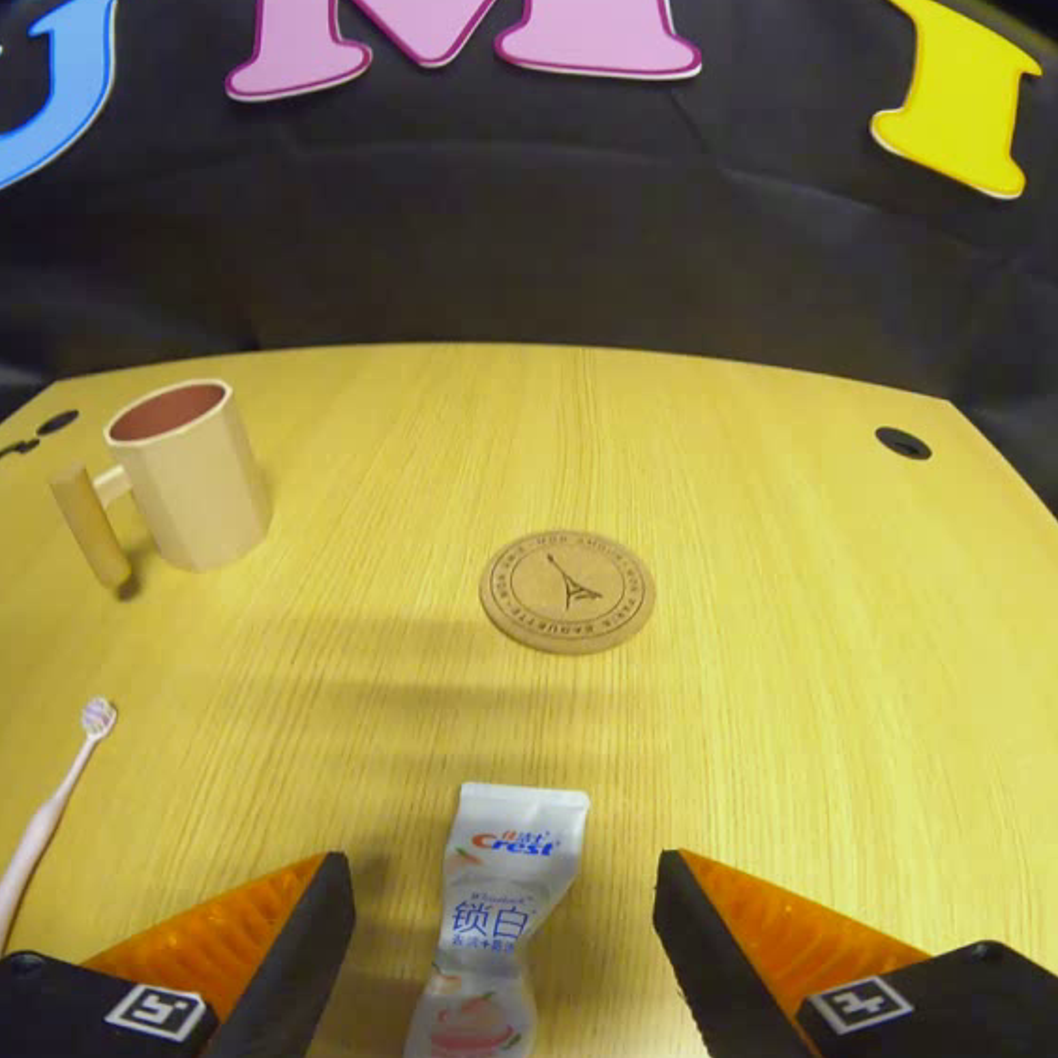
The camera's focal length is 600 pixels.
Which side of the image, right or left, is farther from the cup? Right.
Scanning this image right to left, as in Arabic, would you reach the cup before or after the centre? After.
